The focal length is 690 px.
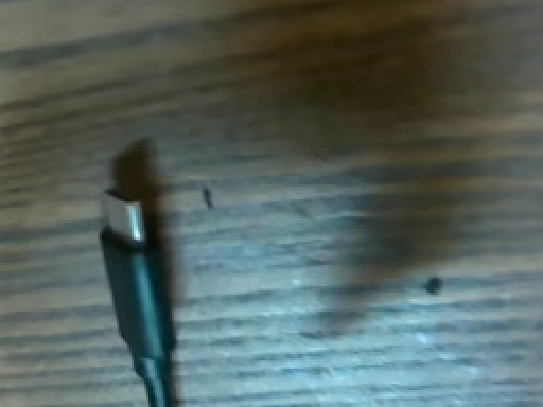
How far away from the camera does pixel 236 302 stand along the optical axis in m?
0.116

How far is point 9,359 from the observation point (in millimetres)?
122

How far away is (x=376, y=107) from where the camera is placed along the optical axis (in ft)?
0.337

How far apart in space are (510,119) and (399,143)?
15 mm

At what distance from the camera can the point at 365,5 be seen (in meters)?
0.097

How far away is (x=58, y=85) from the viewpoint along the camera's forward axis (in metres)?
0.101

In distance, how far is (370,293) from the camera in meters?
0.115

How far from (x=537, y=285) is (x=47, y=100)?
0.080 metres

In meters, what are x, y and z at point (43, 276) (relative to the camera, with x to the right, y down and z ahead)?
(-0.039, 0.013, 0.114)

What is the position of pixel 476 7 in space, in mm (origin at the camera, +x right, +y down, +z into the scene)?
(26, -26, 97)

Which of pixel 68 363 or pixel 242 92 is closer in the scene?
pixel 242 92

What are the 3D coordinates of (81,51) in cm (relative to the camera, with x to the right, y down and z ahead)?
(-2.8, -2.3, 9.9)

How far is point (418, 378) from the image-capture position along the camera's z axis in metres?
0.121

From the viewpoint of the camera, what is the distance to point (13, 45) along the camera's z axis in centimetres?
9.9

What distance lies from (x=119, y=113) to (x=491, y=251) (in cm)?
6.0

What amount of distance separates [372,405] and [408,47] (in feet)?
0.202

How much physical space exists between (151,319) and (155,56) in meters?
0.044

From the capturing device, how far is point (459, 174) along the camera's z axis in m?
0.107

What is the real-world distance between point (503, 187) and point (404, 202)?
14 millimetres
